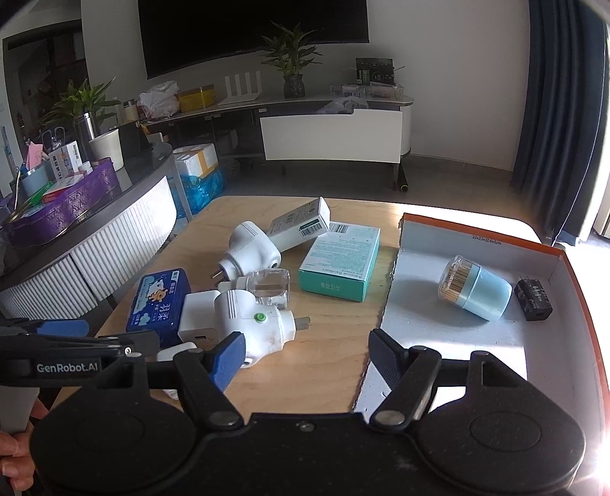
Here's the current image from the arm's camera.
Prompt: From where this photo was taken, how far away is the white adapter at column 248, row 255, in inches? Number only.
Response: 11.3

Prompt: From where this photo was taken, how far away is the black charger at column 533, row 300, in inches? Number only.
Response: 8.9

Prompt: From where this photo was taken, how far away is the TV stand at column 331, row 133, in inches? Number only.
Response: 40.9

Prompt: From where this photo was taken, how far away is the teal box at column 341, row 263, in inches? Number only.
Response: 11.1

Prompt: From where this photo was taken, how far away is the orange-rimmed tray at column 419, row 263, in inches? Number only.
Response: 12.3

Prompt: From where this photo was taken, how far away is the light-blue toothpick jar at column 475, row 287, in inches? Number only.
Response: 8.9

